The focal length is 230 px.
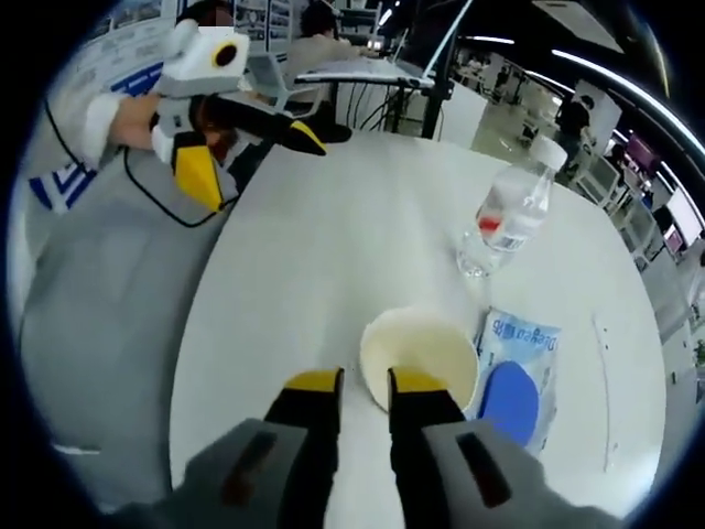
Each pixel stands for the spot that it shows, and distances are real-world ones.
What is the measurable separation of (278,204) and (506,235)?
272mm

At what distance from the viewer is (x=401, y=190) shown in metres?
0.331

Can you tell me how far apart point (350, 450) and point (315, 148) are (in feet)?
0.905

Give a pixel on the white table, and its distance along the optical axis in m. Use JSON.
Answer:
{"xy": [331, 219], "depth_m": 0.279}

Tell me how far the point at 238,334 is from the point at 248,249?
0.100 metres

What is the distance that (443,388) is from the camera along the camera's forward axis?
85 millimetres

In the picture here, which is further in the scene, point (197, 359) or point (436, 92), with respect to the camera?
point (436, 92)

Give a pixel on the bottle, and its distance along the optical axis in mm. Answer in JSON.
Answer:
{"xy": [509, 215], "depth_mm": 169}

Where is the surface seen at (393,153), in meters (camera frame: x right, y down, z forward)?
(0.060, -0.217, 0.400)

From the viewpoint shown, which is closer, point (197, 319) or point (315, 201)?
point (197, 319)

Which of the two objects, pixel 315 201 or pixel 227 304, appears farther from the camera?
pixel 315 201

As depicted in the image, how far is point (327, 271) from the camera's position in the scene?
0.775 ft

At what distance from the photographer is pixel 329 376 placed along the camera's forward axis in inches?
3.88

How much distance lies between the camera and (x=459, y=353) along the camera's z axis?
4.85 inches

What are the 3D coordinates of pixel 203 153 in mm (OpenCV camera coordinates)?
(-111, -79, 119)

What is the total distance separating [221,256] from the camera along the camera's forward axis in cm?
23.3

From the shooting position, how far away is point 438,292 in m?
0.236

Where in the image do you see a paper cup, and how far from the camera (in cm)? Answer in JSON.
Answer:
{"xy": [424, 336], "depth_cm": 13.2}

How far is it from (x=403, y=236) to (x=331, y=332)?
145mm

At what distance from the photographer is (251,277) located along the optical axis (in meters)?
0.223
